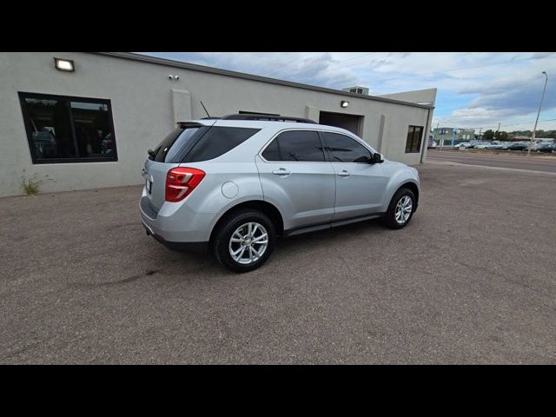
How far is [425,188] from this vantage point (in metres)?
9.24

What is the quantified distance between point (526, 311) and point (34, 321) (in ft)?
14.9

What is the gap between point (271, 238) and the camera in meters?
3.31

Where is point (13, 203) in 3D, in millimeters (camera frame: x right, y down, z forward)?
(-6079, -110, 6105)

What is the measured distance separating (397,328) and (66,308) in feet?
9.98

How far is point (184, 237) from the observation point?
111 inches

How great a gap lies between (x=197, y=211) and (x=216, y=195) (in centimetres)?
26

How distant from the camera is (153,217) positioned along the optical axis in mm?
3004

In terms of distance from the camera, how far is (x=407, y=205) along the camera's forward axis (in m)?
4.93

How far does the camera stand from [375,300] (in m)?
2.71

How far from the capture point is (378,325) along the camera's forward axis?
2352 mm

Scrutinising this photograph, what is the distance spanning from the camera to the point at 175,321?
237 centimetres

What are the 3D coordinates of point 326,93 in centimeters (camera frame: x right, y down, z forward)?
(211, -503, 1161)

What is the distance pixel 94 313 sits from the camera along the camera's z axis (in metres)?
2.46

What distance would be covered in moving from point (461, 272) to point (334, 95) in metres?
10.4

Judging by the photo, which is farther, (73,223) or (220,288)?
(73,223)

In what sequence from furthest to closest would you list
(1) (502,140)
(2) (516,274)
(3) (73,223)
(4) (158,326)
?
(1) (502,140) → (3) (73,223) → (2) (516,274) → (4) (158,326)

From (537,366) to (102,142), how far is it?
31.9ft

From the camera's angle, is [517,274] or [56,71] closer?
[517,274]

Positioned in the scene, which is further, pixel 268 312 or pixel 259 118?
pixel 259 118

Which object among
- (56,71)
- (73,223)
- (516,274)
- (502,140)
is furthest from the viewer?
(502,140)

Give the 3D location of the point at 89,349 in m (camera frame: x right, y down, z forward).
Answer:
(-1.44, 1.07, 2.02)

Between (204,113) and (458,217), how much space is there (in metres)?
7.86
